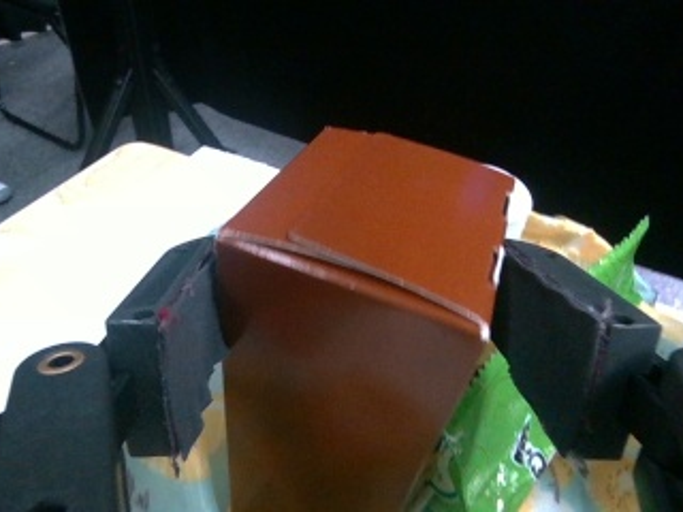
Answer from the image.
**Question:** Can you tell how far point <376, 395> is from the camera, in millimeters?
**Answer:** ~87mm

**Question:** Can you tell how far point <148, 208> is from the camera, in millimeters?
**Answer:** ~367mm

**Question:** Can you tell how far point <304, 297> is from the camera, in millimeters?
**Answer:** ~83mm

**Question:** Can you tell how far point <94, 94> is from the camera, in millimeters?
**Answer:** ~1228mm

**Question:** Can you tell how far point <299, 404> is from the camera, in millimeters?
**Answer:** ~95mm

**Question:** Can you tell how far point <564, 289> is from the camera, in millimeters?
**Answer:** ~78mm

